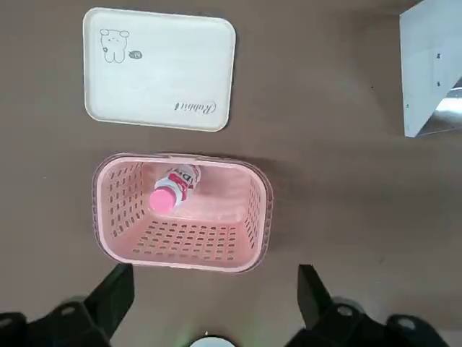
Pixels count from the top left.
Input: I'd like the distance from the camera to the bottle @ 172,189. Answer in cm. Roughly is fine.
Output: 44 cm from the camera.
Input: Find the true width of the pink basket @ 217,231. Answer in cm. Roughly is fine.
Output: It's about 20 cm across.
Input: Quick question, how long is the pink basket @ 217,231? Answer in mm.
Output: Probably 300 mm.
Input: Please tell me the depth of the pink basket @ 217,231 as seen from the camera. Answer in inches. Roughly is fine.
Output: Around 25 in.
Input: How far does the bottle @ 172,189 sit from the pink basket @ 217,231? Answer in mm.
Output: That's roughly 217 mm.
